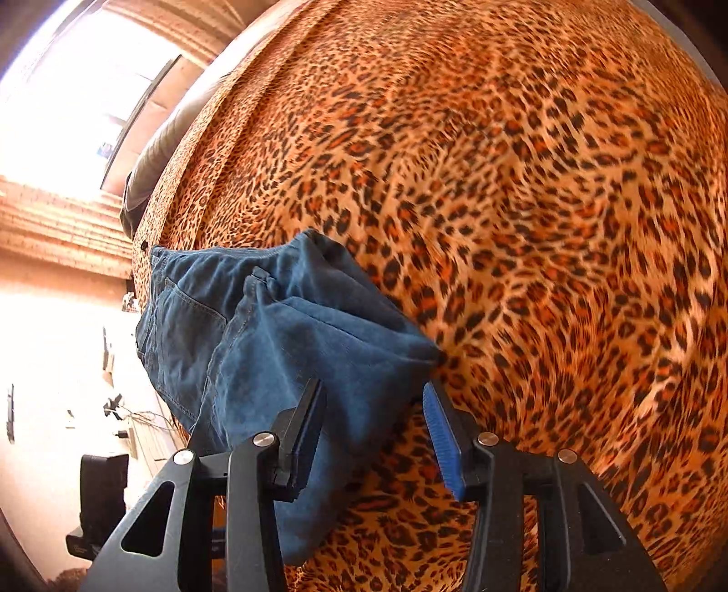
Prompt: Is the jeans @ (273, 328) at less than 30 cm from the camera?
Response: yes

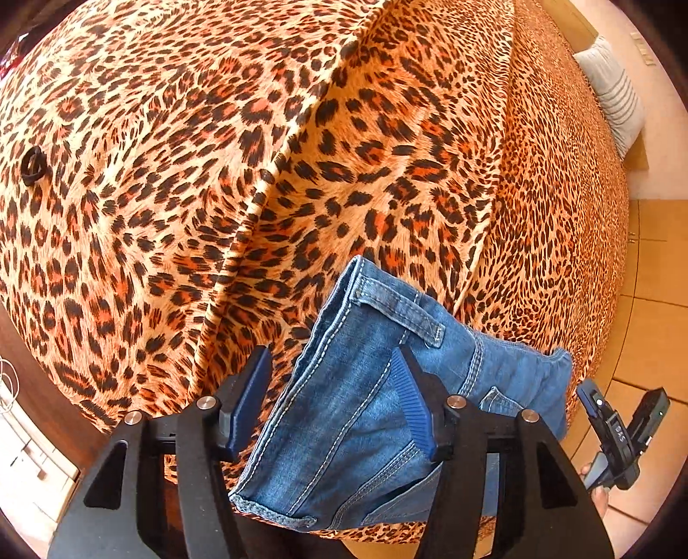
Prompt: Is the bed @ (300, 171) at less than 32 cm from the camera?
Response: yes

